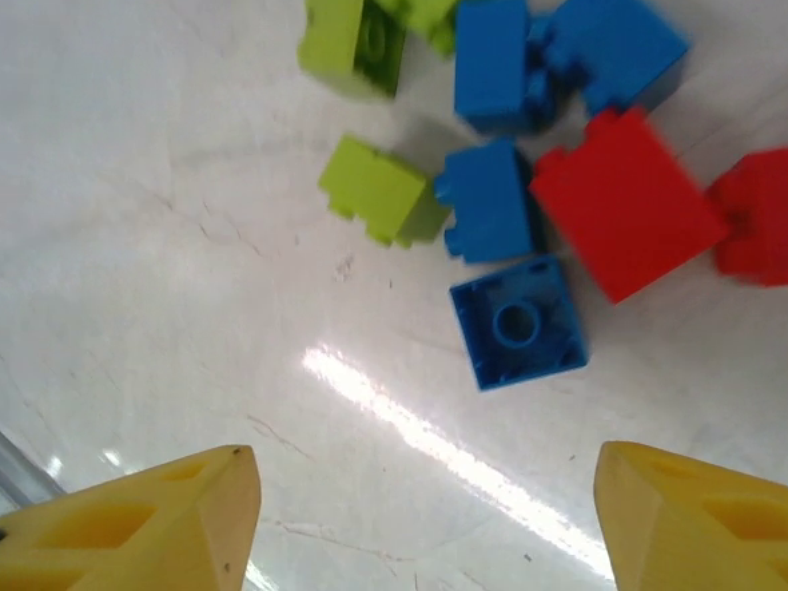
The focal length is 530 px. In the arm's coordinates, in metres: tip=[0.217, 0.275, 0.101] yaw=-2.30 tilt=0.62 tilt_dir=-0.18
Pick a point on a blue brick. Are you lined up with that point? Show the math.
Blue brick: pixel (518, 322)
Going straight down, the gripper lands at: (514, 395)
Error right in the picture ≈ 0.005 m
Error up in the picture ≈ 0.025 m
Picture right, in the arm's axes = (cos(yaw), sin(yaw)) = (cos(-2.30), sin(-2.30)) = (-0.666, -0.746)
Picture up, in the arm's axes = (-sin(yaw), cos(yaw)) = (0.746, -0.666)
Move = error right · picture right + error up · picture up = 0.005 · (-0.666, -0.746) + 0.025 · (0.746, -0.666) = (0.015, -0.020) m
Target = tip + move = (0.217, 0.275) + (0.015, -0.020) = (0.232, 0.255) m
Length of the move = √(0.015² + (-0.020)²) = 0.025 m
Lined up (within 0.02 m)? 0.025 ≥ 0.02, so no
